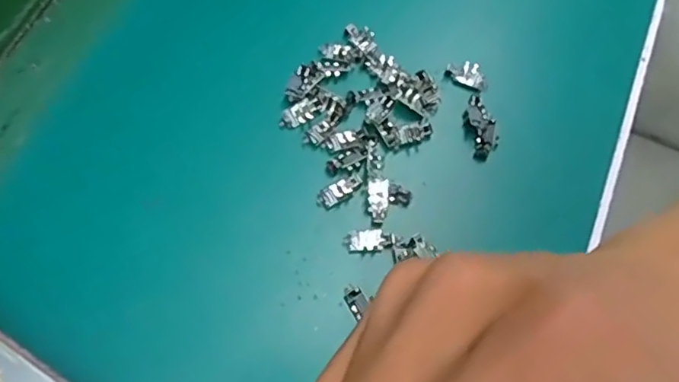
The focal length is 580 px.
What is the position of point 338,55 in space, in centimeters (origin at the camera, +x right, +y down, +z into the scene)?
(-0.1, -8.1, 34.4)

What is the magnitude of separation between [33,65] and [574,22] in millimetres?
369

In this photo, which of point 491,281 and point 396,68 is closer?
point 491,281

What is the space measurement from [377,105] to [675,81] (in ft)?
2.919

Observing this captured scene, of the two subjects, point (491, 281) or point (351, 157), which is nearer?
point (491, 281)

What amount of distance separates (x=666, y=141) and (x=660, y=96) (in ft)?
0.500

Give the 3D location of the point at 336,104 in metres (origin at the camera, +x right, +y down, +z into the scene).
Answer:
(-0.002, -0.049, 0.329)

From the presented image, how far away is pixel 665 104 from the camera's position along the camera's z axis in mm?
1080

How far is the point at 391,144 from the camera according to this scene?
323 mm

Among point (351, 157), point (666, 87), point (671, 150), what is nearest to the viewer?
point (351, 157)

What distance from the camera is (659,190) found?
1.129m

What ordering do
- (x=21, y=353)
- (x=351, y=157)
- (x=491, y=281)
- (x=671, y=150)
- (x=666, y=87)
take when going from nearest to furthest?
(x=491, y=281) < (x=21, y=353) < (x=351, y=157) < (x=666, y=87) < (x=671, y=150)

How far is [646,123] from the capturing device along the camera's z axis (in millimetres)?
1173

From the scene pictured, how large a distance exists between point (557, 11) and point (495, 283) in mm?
388

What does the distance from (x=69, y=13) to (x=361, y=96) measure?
0.186 meters

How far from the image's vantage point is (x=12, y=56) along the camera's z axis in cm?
33.9

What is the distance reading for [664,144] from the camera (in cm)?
118.3

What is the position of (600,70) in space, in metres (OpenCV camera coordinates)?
(0.194, -0.089, 0.427)

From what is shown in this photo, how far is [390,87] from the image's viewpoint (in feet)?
1.095

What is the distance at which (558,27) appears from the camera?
1.410 feet

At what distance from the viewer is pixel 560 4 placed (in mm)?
430

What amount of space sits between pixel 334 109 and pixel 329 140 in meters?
0.019

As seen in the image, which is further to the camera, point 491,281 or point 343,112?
point 343,112
